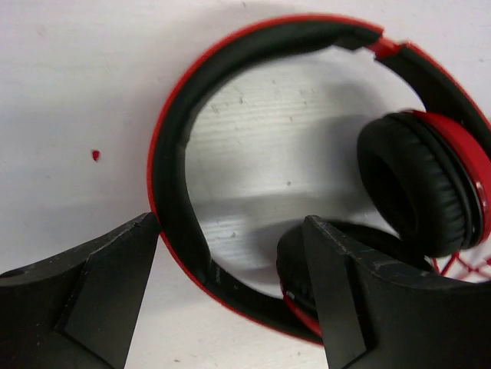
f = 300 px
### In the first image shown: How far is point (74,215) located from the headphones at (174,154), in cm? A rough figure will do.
My estimate is 7cm.

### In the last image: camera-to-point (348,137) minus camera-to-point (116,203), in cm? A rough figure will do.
3cm farther.

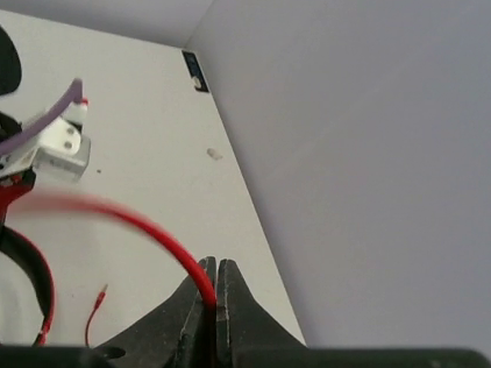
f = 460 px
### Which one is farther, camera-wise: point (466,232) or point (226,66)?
Point (226,66) is farther.

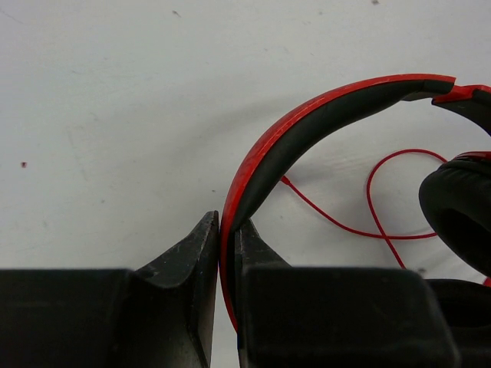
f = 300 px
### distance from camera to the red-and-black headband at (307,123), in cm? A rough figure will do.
Estimated at 12cm.

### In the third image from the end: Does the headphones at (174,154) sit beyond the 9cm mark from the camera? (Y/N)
Y

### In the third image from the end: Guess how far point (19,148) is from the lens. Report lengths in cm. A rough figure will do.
Looks like 16cm.

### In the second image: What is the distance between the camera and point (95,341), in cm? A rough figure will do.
Somewhere near 56cm.

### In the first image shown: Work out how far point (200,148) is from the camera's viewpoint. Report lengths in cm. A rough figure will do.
18cm, roughly.

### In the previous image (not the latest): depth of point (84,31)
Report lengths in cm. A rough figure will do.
About 84cm.

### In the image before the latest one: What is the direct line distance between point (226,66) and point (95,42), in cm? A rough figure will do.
Estimated: 25cm.

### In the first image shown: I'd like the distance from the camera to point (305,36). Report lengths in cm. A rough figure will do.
Approximately 16cm.

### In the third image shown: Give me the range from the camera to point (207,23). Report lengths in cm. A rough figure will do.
It's roughly 31cm from the lens.

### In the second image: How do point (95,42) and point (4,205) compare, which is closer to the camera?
Point (4,205) is the nearer one.

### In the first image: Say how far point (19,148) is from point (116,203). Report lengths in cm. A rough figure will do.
They're about 6cm apart.

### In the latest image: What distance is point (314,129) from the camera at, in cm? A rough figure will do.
I'd estimate 12cm.

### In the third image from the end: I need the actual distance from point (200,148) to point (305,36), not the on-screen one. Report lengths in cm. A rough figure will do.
Somewhere around 9cm.

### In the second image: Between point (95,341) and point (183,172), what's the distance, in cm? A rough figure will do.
33cm or so.

